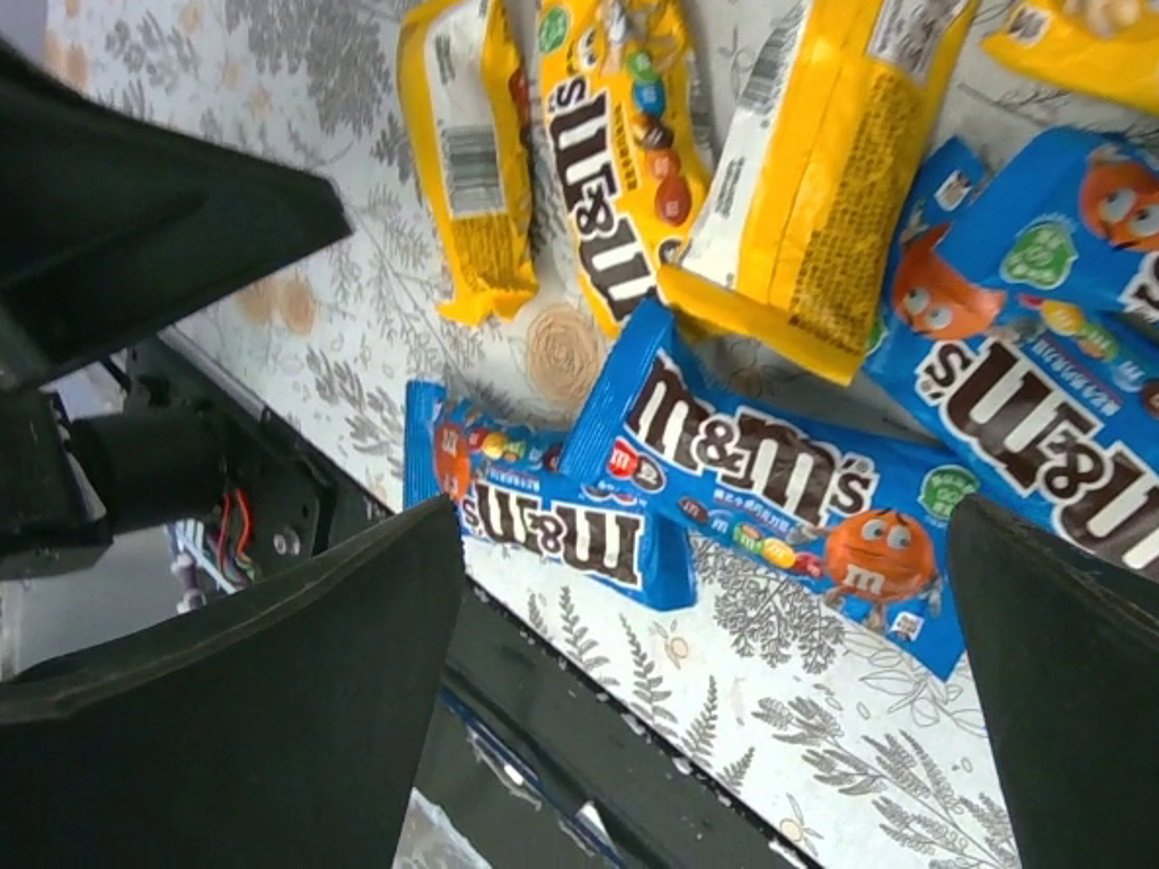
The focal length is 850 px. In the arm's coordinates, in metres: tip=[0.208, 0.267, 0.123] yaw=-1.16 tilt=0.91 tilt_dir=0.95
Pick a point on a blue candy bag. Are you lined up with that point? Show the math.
Blue candy bag: at (483, 459)
Going straight down, the gripper lands at: (920, 431)
Offset right in the picture ≈ -0.161 m
Offset up in the picture ≈ -0.020 m
Picture right, in the arm's axes = (cos(yaw), sin(yaw)) = (cos(-1.16), sin(-1.16)) = (0.399, -0.917)
Picture up, in the arm's axes = (-sin(yaw), cos(yaw)) = (0.917, 0.399)
Move = offset right × picture right + offset up × picture up = -0.161 × (0.399, -0.917) + (-0.020) × (0.917, 0.399) = (-0.083, 0.140) m
Target = tip + move = (0.208, 0.267) + (-0.083, 0.140) = (0.125, 0.407) m
Length of the move = √((-0.083)² + 0.140²) = 0.163 m
Lined up (within 0.02 m)? 0.163 ≥ 0.02, so no
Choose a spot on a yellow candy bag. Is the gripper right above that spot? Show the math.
Yellow candy bag: at (460, 57)
Going straight down, the gripper lands at: (920, 431)
Offset right in the picture ≈ -0.159 m
Offset up in the picture ≈ 0.123 m
Picture right, in the arm's axes = (cos(yaw), sin(yaw)) = (cos(-1.16), sin(-1.16)) = (0.399, -0.917)
Picture up, in the arm's axes = (-sin(yaw), cos(yaw)) = (0.917, 0.399)
Move = offset right × picture right + offset up × picture up = -0.159 × (0.399, -0.917) + 0.123 × (0.917, 0.399) = (0.049, 0.195) m
Target = tip + move = (0.208, 0.267) + (0.049, 0.195) = (0.257, 0.462) m
Length of the move = √(0.049² + 0.195²) = 0.201 m
Lined up (within 0.02 m)? 0.201 ≥ 0.02, so no
